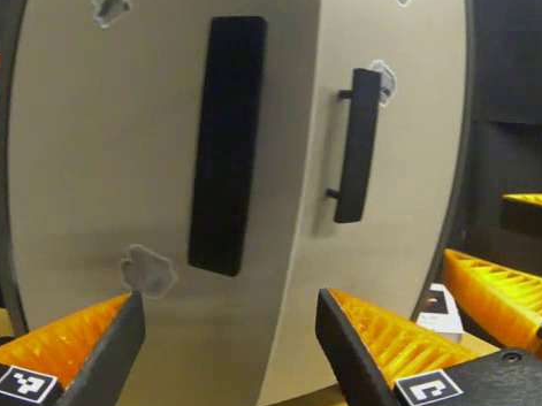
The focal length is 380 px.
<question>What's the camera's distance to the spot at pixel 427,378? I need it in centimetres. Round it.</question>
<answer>It's roughly 8 centimetres from the lens.</answer>
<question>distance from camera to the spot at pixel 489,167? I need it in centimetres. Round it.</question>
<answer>110 centimetres.</answer>
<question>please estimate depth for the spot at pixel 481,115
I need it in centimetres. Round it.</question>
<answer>Depth: 109 centimetres.</answer>
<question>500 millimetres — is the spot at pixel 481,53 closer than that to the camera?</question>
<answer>No</answer>
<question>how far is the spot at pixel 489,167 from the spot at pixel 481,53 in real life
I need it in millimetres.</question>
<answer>Just about 453 millimetres.</answer>
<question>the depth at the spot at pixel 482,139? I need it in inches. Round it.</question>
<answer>44 inches from the camera.</answer>
